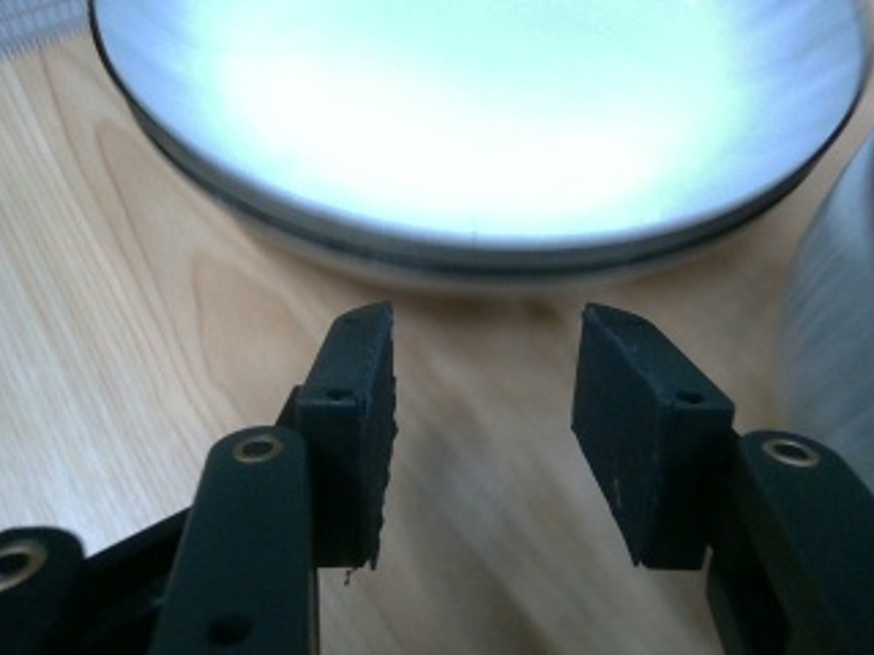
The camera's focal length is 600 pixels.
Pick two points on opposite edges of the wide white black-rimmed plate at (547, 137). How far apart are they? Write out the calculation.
True size ≈ 13.2 cm
Edges: (154, 139), (831, 139)
Apparent size = 831 - 154 = 677 px
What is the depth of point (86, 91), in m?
0.174
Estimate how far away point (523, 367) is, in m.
0.132
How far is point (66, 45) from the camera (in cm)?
18.5
